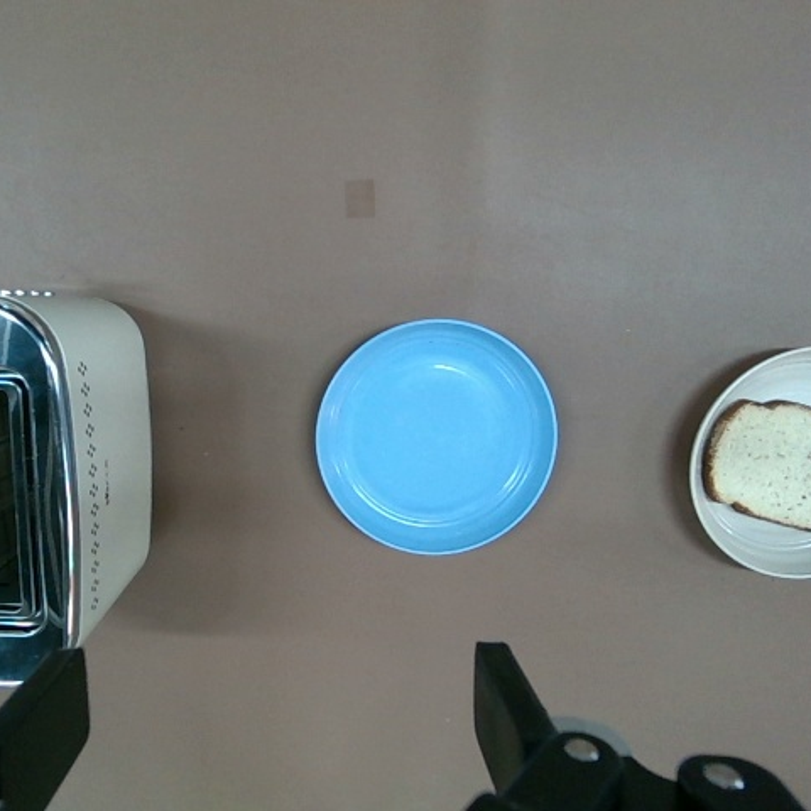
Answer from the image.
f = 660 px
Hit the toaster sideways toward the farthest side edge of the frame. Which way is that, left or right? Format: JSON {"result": "right"}
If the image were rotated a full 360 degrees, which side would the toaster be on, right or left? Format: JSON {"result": "left"}
